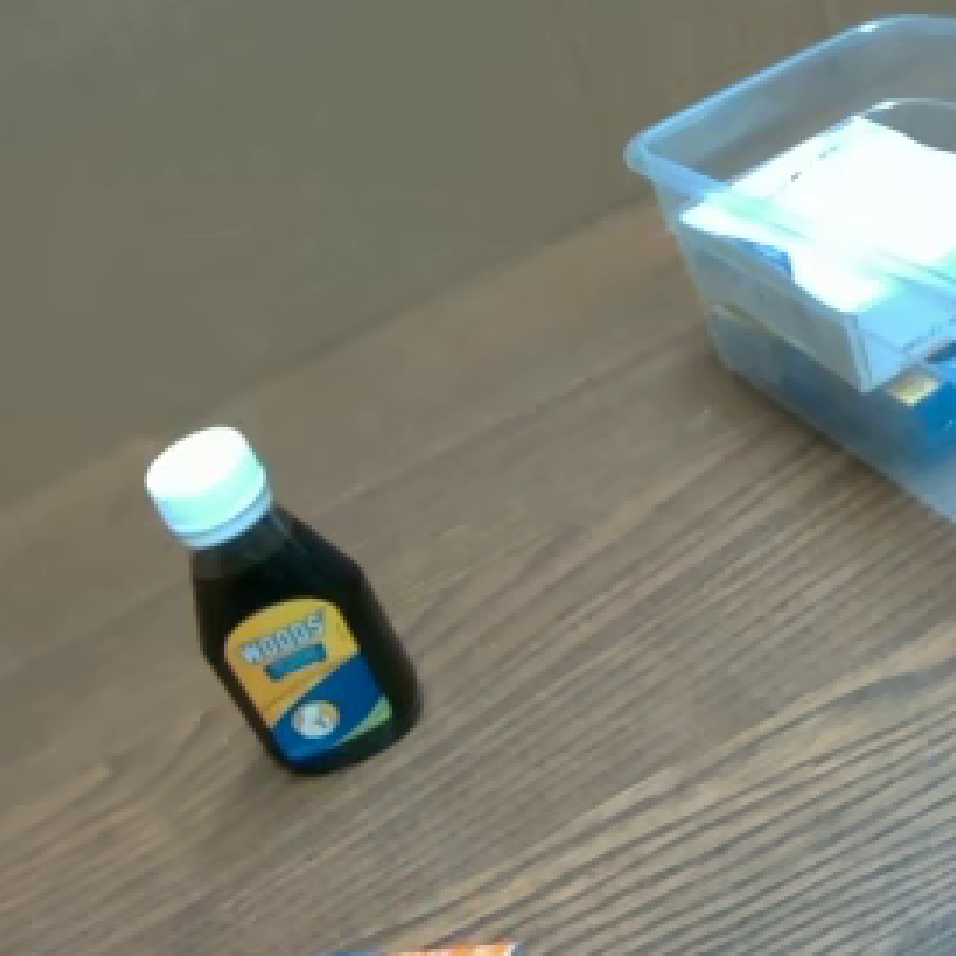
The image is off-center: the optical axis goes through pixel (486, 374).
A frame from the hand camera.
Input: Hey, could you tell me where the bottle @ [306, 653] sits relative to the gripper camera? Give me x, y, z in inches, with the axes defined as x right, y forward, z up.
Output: (-2.0, 12.8, -3.1)
